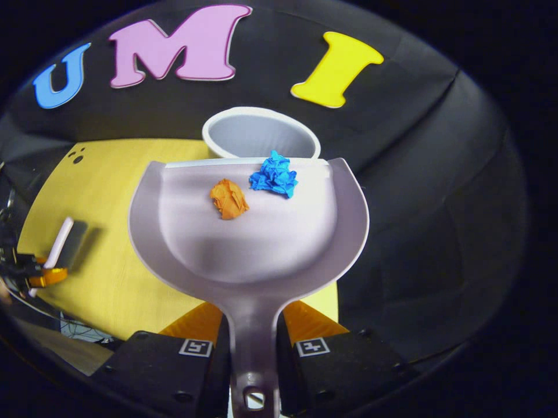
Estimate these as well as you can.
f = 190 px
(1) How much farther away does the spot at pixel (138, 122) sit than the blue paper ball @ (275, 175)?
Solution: 25.0 cm
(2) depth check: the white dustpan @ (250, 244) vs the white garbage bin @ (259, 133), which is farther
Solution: the white garbage bin
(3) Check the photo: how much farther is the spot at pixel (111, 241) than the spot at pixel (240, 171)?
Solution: 12.5 cm
